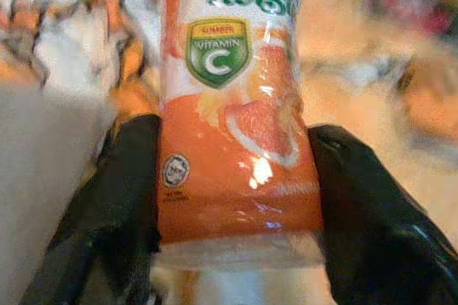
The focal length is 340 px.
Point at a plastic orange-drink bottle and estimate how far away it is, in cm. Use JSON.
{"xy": [238, 184], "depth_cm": 7.1}
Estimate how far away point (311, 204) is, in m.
0.075
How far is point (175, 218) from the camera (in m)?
0.074
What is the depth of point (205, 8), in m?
0.092
